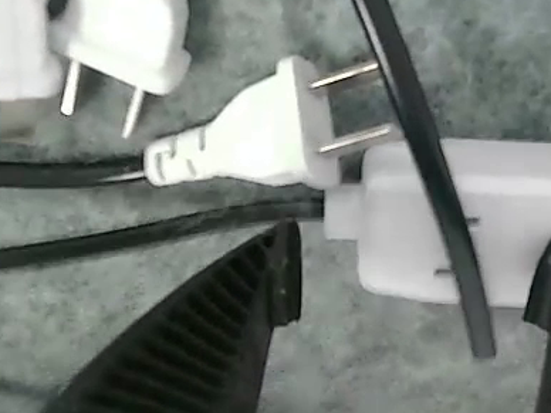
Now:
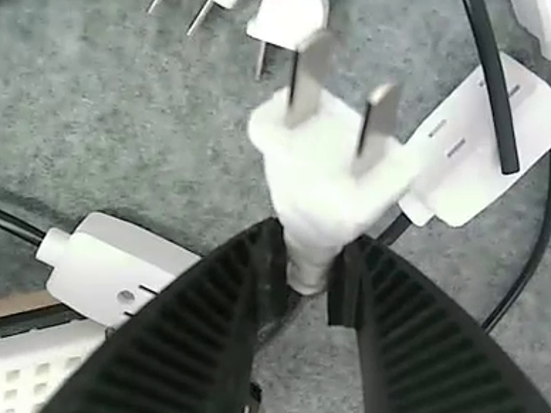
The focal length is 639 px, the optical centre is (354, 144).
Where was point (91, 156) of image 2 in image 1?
[42, 317]
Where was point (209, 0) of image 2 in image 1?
[121, 86]
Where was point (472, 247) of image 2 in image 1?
out of view
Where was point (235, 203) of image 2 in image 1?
hidden
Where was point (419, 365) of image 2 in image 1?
on the gripper
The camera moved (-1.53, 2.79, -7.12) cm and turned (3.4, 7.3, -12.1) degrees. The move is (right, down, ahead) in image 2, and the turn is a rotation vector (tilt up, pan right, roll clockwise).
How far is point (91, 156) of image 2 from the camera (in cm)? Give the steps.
Match in image 1: (42, 317)
Lens distortion: small
Without the rotation = (42, 317) rotated by (-3.4, -7.3, 12.1) degrees = (-109, 288)
Parallax in x = -109 - 91 = -200 px
Pixels from centre = -109 - 354 = -463 px
Depth = (focal length * move right - pixels from centre * move ahead) / parallax = (639 * (-1.53) - (-463) * (-7.12)) / (-200) = (-977.67 - 3296.56) / (-200) = -4274.23 / (-200) = 21.4 cm
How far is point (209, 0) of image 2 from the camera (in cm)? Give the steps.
Match in image 1: (121, 86)
Lens distortion: small
Without the rotation = (121, 86) rotated by (-3.4, -7.3, 12.1) degrees = (41, 63)
Parallax in x = 41 - 209 = -168 px
Pixels from centre = 41 - 354 = -313 px
Depth = (focal length * move right - pixels from centre * move ahead) / parallax = (639 * (-1.53) - (-313) * (-7.12)) / (-168) = (-977.67 - 2228.56) / (-168) = -3206.23 / (-168) = 19.1 cm
